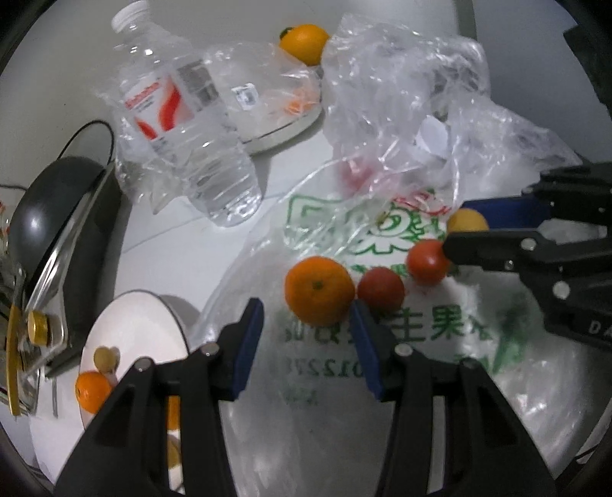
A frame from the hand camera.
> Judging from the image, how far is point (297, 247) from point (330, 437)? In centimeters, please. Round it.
12cm
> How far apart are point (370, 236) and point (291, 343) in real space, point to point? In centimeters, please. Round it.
9cm
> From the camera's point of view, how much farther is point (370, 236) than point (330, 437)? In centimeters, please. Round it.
7cm
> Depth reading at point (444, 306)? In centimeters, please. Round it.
12cm
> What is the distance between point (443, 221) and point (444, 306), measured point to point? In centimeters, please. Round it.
6cm
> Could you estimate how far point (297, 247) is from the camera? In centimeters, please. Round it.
15cm
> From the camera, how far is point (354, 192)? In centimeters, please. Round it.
15cm
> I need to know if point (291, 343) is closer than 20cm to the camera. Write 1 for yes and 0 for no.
1
